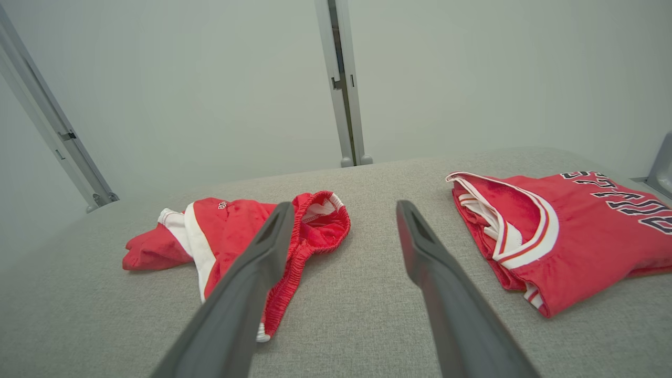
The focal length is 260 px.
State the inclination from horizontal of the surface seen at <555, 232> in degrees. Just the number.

12

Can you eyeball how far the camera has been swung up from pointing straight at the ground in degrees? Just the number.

55

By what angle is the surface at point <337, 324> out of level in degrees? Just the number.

0

